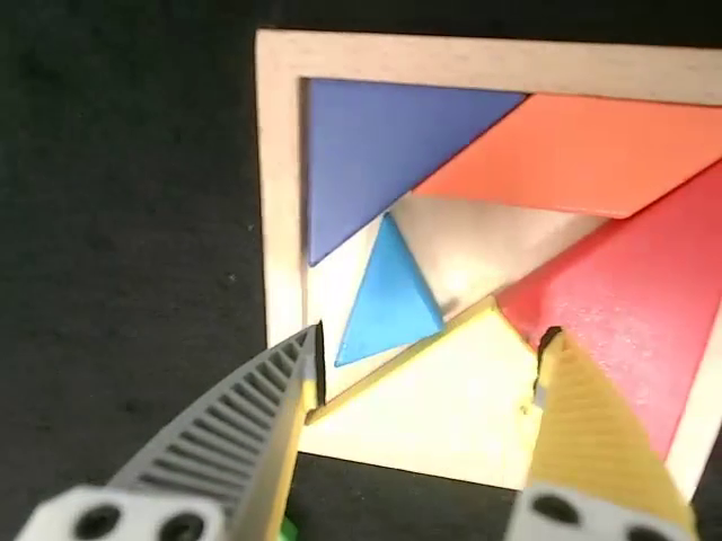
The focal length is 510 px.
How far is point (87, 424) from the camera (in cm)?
18.7
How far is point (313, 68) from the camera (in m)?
0.120
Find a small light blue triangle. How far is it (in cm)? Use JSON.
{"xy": [389, 299], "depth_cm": 13.7}
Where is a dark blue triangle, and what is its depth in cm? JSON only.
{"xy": [384, 148], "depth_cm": 12.4}
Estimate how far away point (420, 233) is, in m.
0.134
